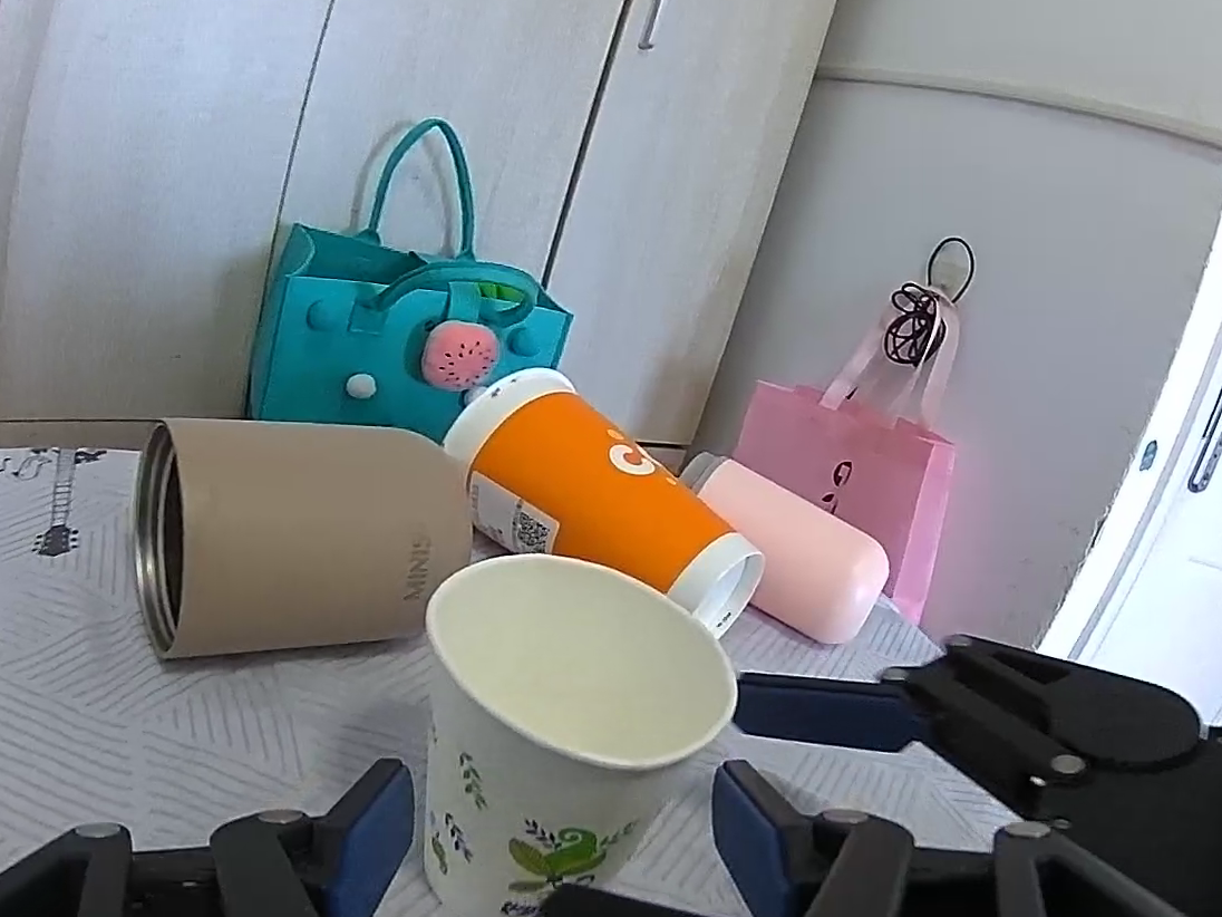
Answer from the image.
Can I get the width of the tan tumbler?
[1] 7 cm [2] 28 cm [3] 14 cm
[1] 7 cm
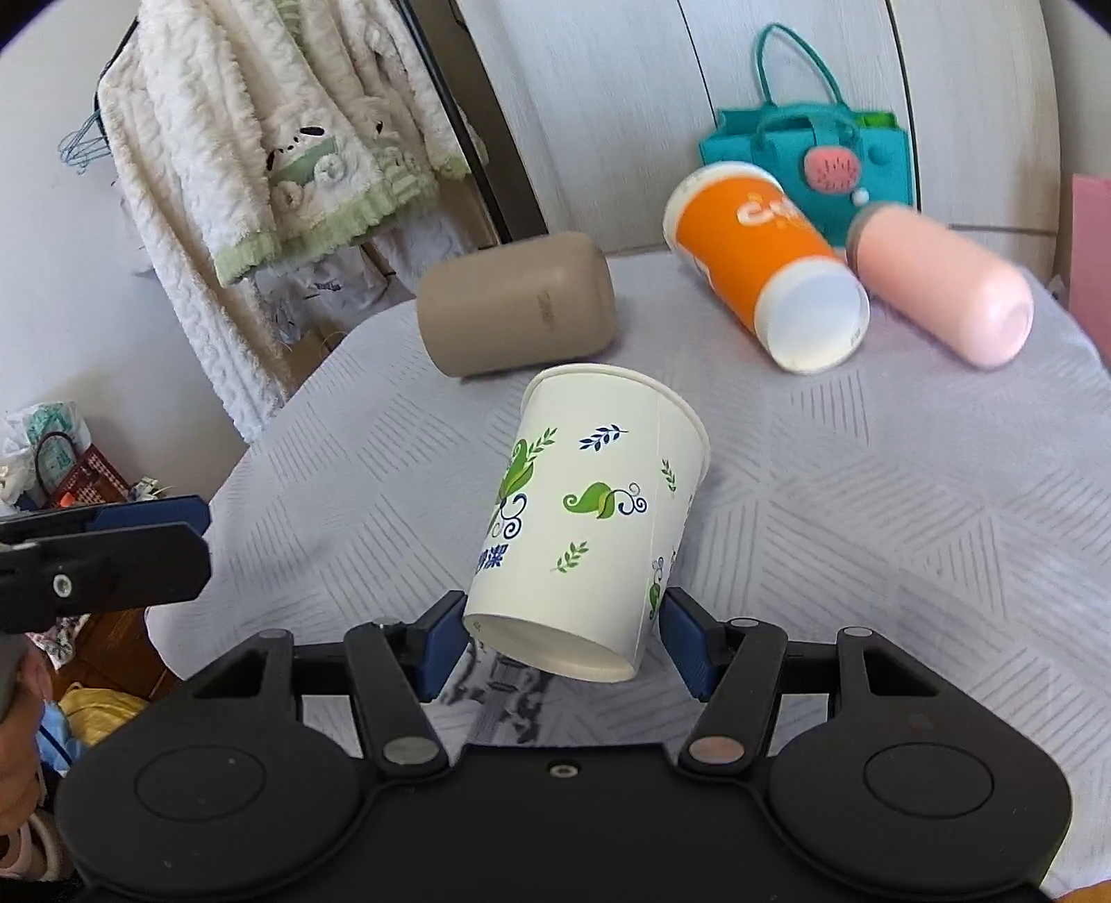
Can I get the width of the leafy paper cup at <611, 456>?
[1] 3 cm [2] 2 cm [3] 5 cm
[3] 5 cm
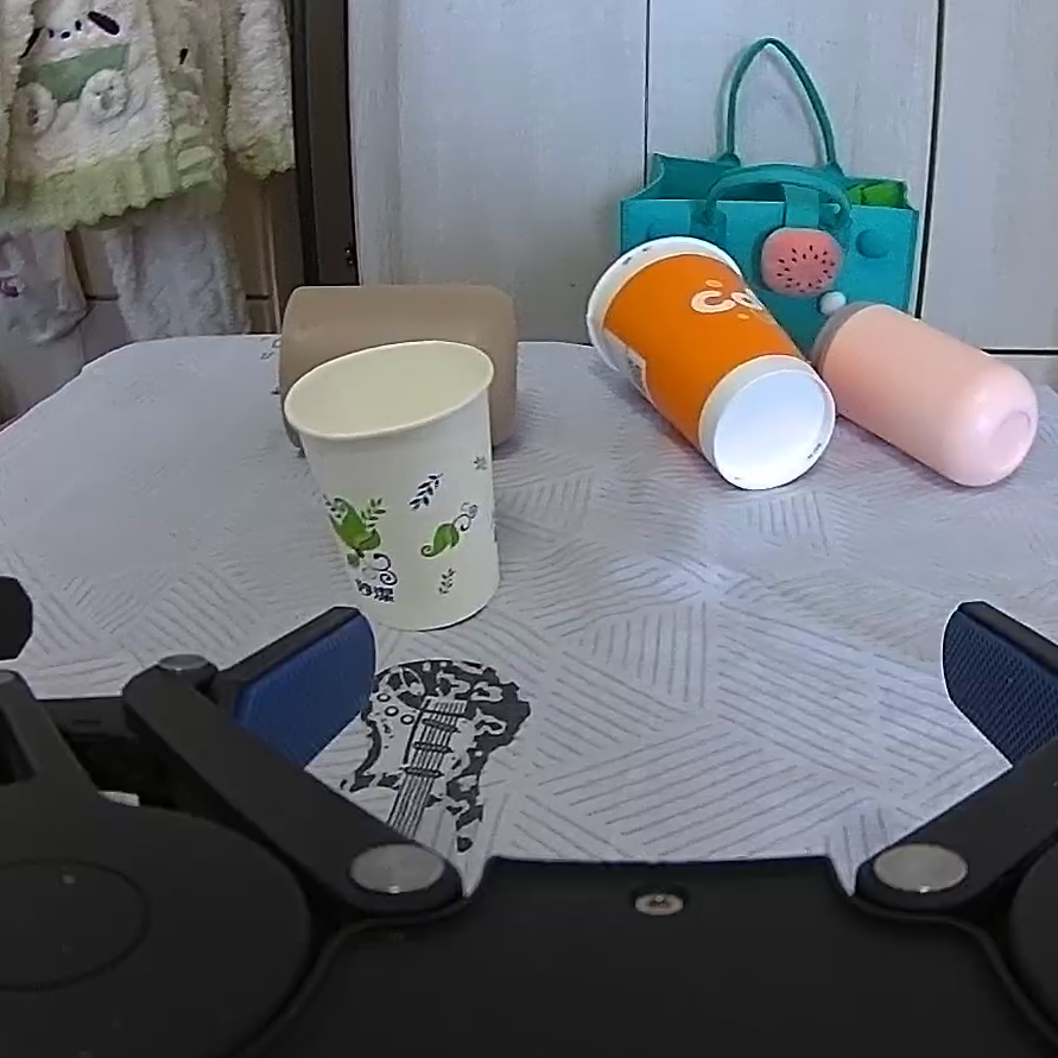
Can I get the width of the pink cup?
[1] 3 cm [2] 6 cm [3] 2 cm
[2] 6 cm
